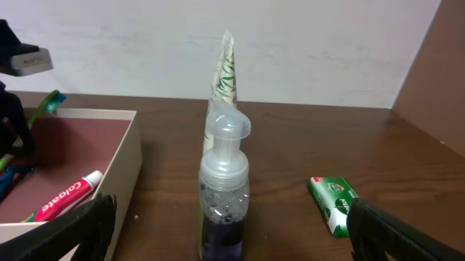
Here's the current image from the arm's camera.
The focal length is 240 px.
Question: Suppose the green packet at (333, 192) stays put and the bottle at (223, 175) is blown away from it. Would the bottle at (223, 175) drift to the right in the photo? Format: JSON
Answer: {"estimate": "no"}

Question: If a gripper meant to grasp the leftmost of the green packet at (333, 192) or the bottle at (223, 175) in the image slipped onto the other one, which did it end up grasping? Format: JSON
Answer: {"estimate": "the green packet"}

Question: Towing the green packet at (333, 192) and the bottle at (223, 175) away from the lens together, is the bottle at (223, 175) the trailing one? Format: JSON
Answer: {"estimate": "yes"}

